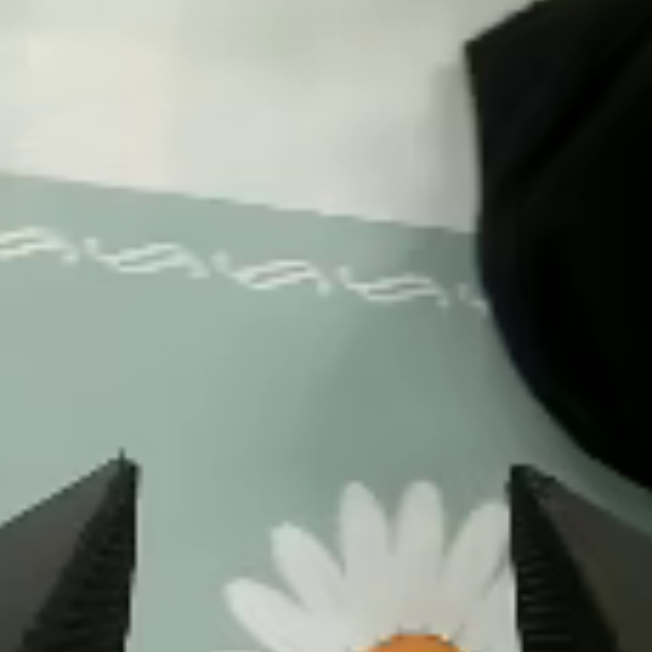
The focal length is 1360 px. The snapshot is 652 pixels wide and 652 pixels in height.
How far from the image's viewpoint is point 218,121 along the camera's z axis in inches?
14.78

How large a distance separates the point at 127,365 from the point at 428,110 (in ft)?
0.366

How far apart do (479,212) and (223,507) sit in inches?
4.33

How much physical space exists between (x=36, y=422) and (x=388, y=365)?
0.318ft

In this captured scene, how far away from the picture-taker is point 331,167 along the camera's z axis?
0.381 meters

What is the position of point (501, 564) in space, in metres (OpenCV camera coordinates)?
(0.050, 0.067, 0.384)

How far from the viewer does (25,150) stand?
36.4 cm

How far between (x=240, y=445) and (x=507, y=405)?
77mm

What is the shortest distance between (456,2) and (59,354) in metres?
0.151

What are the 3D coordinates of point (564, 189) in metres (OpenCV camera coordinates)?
(0.068, -0.039, 0.388)

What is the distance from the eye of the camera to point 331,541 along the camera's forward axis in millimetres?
374

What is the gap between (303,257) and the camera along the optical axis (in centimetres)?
37.8

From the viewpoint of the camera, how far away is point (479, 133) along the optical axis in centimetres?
39.0

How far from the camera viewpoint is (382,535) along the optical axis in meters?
0.378

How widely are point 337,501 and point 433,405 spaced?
3.8 centimetres

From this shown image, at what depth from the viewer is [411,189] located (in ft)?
1.265

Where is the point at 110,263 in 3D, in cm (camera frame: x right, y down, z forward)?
(-5.8, -1.7, 36.6)

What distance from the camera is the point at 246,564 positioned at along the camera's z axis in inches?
14.50
